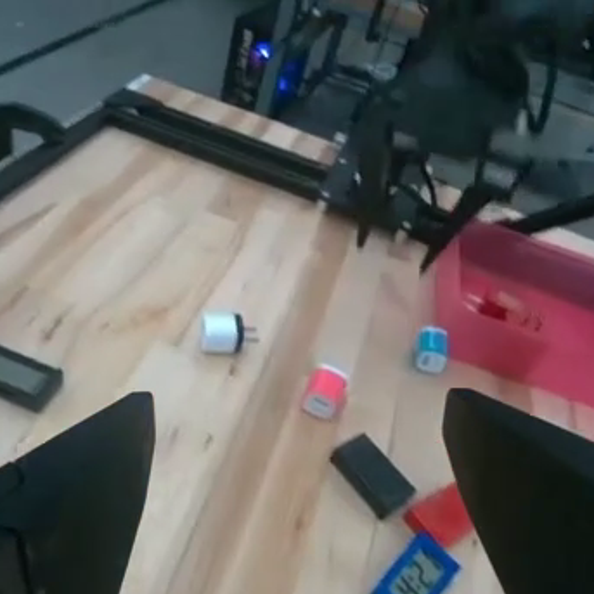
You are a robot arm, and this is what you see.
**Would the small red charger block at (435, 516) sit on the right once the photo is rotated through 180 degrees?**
No

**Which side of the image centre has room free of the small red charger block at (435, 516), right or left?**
Left

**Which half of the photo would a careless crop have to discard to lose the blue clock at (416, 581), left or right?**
Right

